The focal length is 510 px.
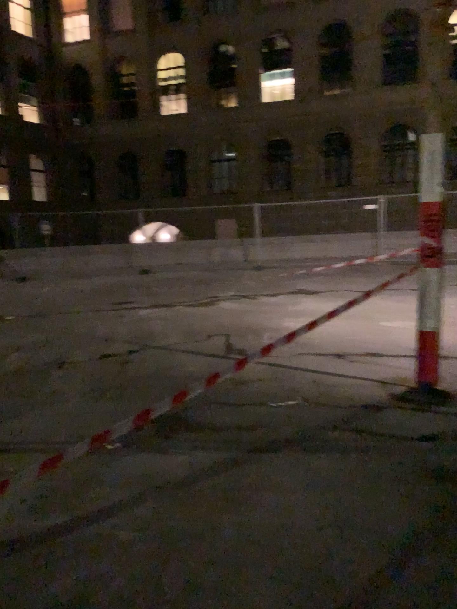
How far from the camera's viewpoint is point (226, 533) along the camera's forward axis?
2379 millimetres

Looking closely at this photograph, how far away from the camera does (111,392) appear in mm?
4547

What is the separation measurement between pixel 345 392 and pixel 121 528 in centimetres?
226

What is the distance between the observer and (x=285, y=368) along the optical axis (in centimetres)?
489

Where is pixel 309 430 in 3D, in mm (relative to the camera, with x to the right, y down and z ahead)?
(558, 905, 3453)

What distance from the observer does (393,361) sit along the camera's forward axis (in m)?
4.89

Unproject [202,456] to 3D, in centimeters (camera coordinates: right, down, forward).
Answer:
(-16, 100, 318)

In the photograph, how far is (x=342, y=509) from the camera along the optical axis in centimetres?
249

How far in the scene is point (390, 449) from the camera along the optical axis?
3.08 metres

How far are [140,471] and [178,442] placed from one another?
420mm

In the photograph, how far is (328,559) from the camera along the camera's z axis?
214 cm

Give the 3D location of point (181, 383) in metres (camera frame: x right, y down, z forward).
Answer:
(-0.43, 0.79, 4.69)

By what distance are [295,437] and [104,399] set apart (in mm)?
1812

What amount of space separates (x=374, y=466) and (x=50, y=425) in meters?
2.37

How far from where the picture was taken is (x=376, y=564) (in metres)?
2.09

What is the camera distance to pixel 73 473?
3088 millimetres

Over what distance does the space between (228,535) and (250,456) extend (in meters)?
0.79
